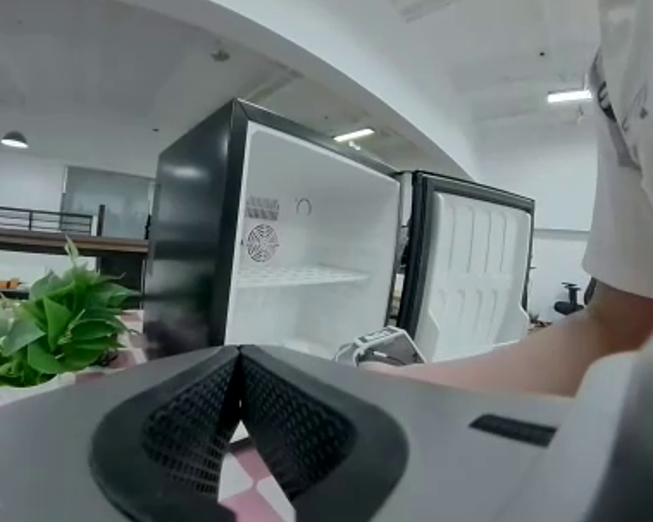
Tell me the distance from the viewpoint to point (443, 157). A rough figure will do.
3.2 m

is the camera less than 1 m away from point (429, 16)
no

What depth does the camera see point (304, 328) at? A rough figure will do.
0.7 m

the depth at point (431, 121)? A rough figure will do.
2.7 m

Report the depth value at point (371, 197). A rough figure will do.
0.6 m

